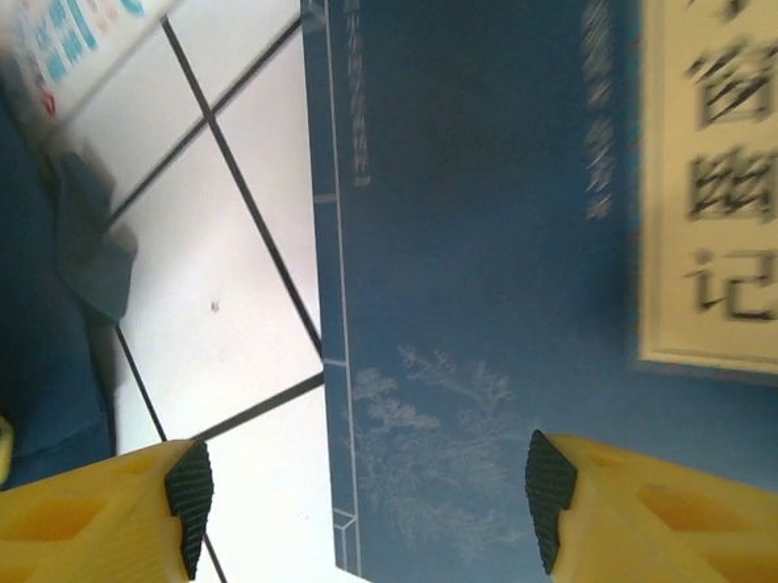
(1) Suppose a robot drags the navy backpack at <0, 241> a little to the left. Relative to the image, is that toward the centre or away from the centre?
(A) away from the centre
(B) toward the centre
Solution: (A) away from the centre
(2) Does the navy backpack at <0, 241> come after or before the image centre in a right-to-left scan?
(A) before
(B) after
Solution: (B) after
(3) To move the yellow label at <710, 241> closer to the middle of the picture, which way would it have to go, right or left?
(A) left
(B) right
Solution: (A) left
